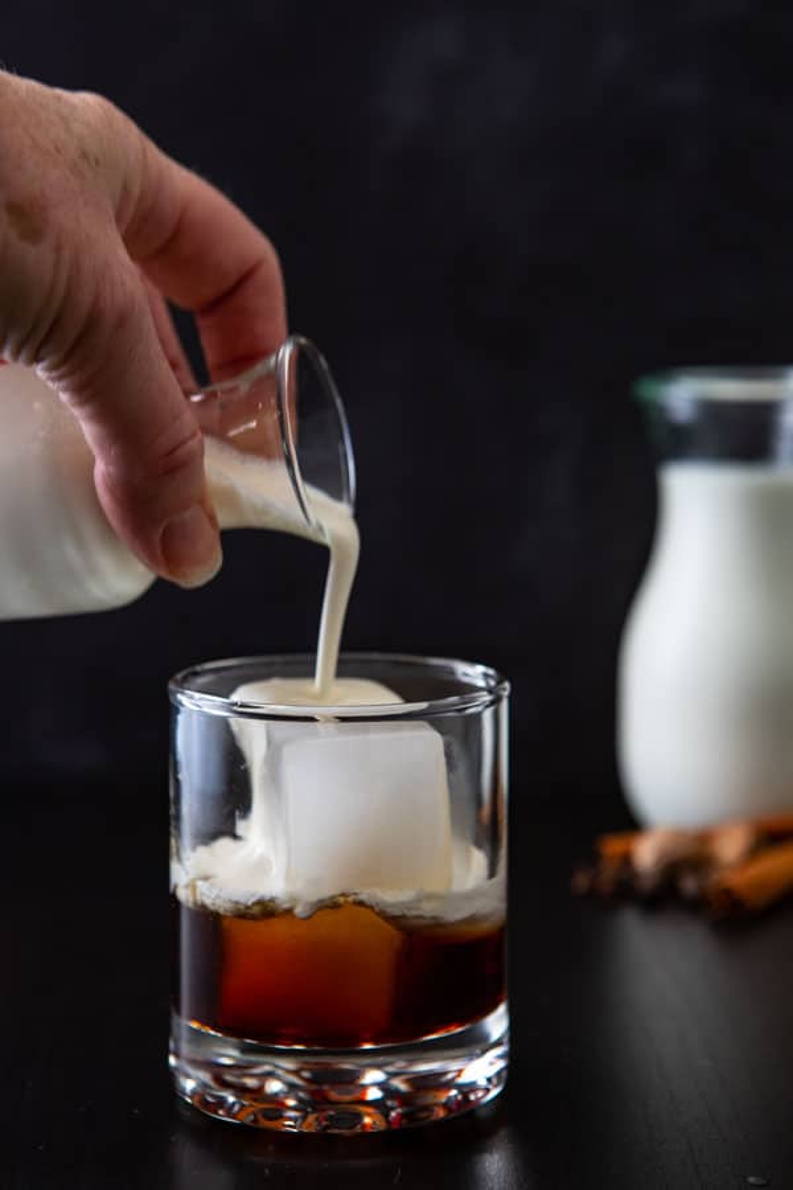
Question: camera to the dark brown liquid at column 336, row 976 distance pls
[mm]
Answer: around 595 millimetres

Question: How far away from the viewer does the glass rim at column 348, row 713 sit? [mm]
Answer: around 590 millimetres

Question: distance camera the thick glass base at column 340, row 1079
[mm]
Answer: around 596 millimetres

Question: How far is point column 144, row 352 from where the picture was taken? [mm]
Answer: around 583 millimetres

